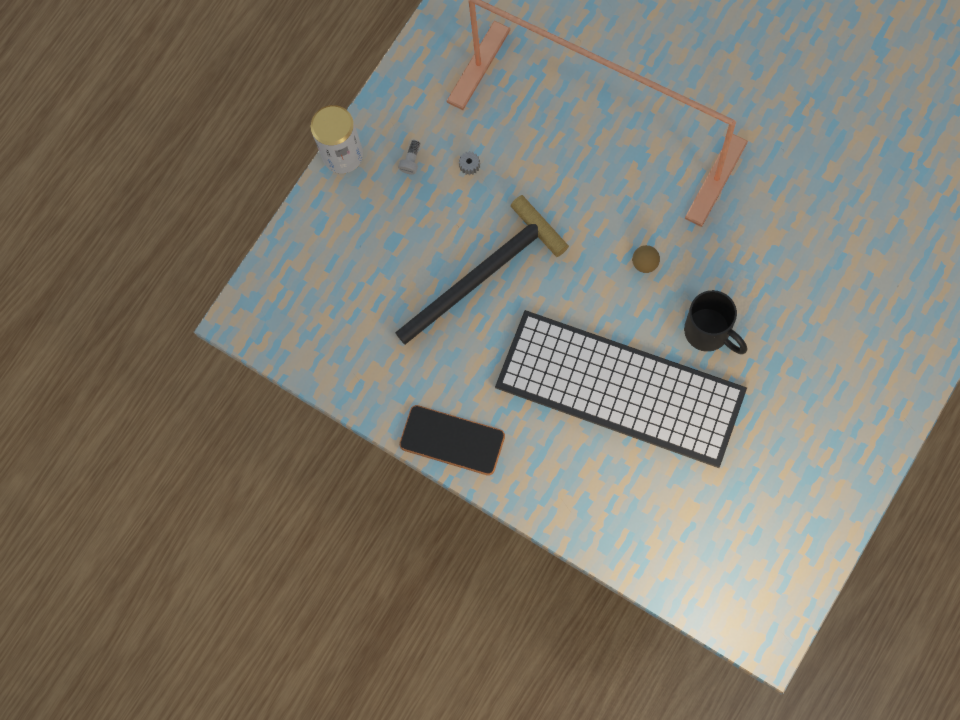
> Does the gap between the lens and the spot at 400,339 exceed 10 feet?
(A) Yes
(B) No
B
> Does the gap between the lens and the gear near 469,159 exceed 3.1 feet?
(A) Yes
(B) No
A
> Does the gap between the lens and the hammer near 488,267 exceed 4 feet?
(A) No
(B) Yes
B
